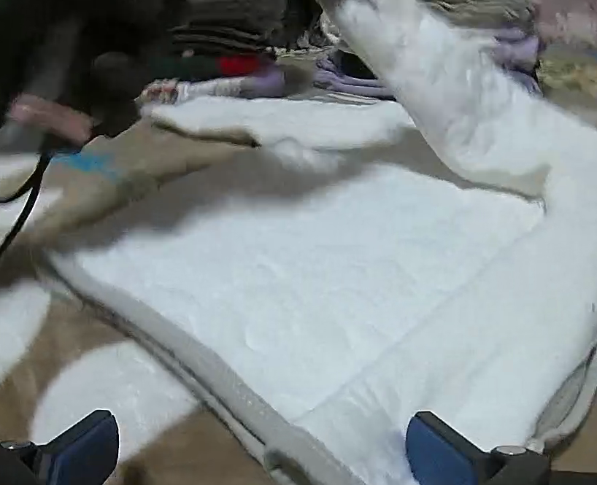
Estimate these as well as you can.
What depth does the camera see point (x=550, y=332) at? Measure in cm. Digits only.
=> 16.8
For this image, determine the depth of point (x=71, y=399). Measure in cm. Digits only.
=> 17.9
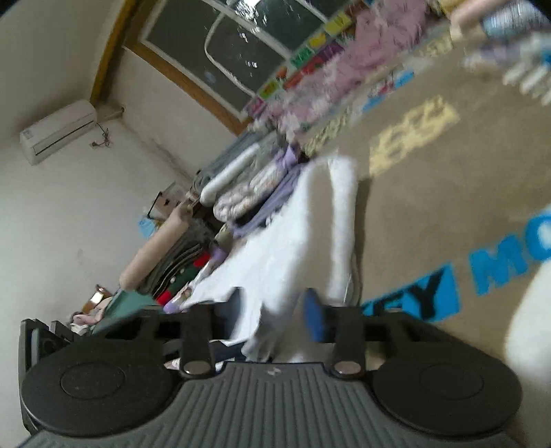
What depth does the camera see point (x=458, y=154) at? Measure in cm. Digits only.
=> 17.6
For this image, determine the depth of point (x=478, y=305). Measure in cm. Digits only.
=> 9.4
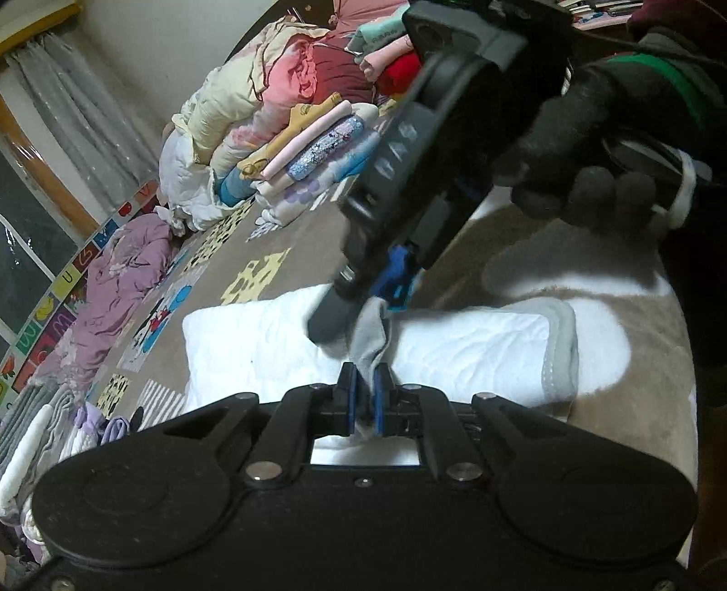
What depth does the camera see point (x=562, y=126) at? Measure in cm. Digits only.
=> 9.5
For this image, determine the depth of point (x=293, y=422). Measure in cm. Digits only.
=> 8.0
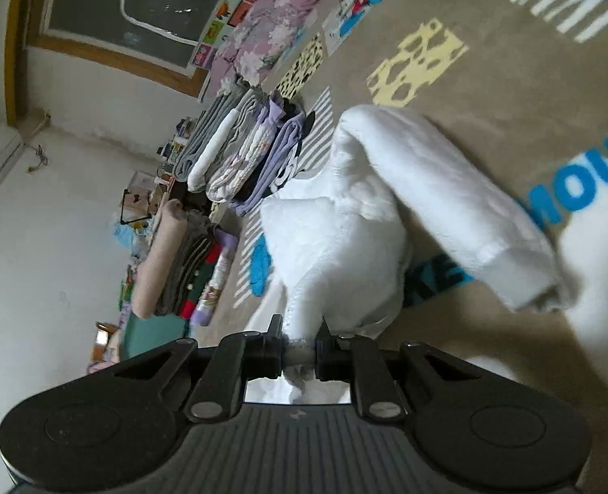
What depth does the camera see point (x=471, y=68) at? Measure in cm. Digits only.
=> 22.0
For this image, determine the depth of point (x=78, y=127). Measure in cm. Digits only.
=> 182.0
